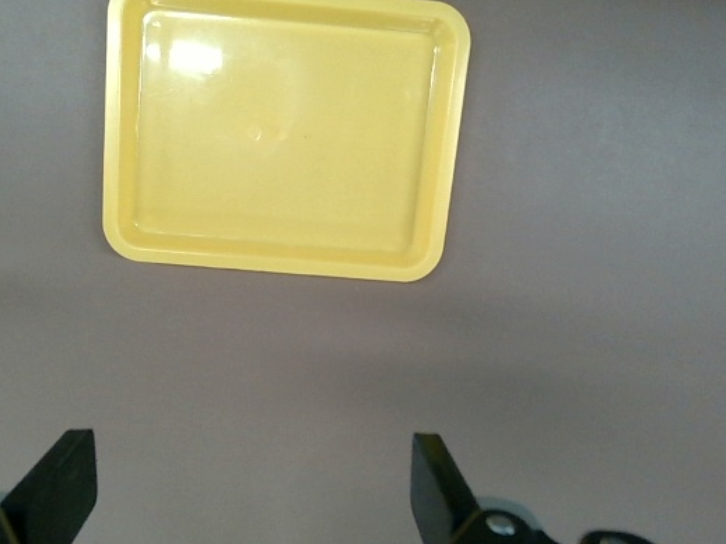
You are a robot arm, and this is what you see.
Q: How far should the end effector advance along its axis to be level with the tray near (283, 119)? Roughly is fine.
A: 15in
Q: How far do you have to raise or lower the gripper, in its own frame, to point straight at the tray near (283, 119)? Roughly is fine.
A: 6in up
